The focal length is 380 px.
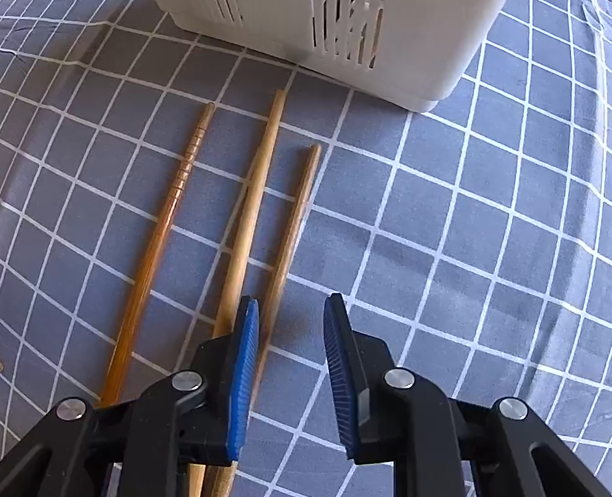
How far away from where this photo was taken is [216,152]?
146mm

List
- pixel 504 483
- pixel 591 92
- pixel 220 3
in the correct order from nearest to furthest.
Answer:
pixel 504 483
pixel 220 3
pixel 591 92

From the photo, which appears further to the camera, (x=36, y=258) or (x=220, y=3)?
(x=36, y=258)

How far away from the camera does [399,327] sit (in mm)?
135

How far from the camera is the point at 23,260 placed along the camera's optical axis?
14.5 cm

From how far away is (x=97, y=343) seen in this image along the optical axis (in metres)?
0.139

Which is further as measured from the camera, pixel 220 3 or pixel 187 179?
pixel 187 179

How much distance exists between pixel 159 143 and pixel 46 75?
96mm

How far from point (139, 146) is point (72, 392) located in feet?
0.376

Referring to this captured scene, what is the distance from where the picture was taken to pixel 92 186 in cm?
14.7

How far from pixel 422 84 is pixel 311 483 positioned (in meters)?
0.156

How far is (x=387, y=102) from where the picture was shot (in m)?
0.146

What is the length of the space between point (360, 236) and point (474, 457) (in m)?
0.089

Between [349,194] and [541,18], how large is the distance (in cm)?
15.4

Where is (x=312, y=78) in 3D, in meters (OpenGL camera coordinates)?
(0.003, 0.071, -0.148)

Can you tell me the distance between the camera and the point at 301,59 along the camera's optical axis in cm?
14.0

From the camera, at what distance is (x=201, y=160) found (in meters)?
0.146

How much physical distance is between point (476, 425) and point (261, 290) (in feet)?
0.294

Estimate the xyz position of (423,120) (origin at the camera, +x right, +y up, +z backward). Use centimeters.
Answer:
(4.9, 5.2, -14.4)

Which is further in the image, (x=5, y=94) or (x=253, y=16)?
(x=5, y=94)

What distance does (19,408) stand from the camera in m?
0.136

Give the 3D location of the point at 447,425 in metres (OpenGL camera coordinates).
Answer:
(0.028, -0.036, -0.066)

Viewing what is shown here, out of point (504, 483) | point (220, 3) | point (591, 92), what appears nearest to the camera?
point (504, 483)
